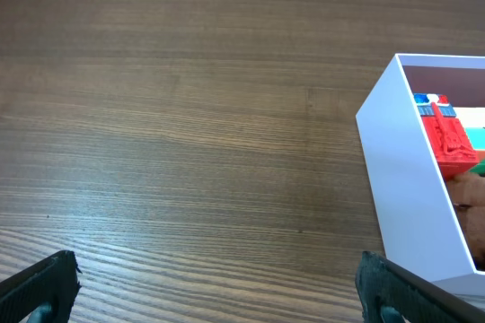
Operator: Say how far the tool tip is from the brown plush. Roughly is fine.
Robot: 247 millimeters
